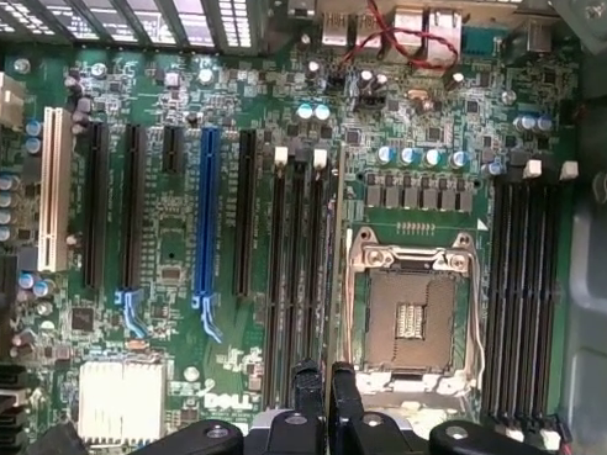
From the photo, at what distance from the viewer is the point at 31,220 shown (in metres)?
0.260

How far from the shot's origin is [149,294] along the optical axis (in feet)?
0.869

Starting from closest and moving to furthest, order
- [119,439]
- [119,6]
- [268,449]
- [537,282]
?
[268,449] < [119,6] < [119,439] < [537,282]

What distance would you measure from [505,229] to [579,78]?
98 millimetres

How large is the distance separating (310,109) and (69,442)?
204 millimetres

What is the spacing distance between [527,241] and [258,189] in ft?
0.507

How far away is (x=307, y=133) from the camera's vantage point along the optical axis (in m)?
0.272

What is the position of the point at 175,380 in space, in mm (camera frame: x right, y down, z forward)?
(-71, 86, 265)

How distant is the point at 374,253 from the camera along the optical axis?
0.882ft

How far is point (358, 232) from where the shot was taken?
0.897 ft

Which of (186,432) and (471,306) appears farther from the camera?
(471,306)

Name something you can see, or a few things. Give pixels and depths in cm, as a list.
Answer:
- motherboard [168, 213]: 26.6 cm

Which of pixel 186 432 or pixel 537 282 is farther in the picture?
pixel 537 282

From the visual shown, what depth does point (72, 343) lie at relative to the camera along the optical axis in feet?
0.857

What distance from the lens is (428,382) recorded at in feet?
0.893

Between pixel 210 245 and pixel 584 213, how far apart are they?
8.24 inches

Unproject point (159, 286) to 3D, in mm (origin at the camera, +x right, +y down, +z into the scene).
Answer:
(-80, 33, 265)

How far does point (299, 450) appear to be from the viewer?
9.5 centimetres
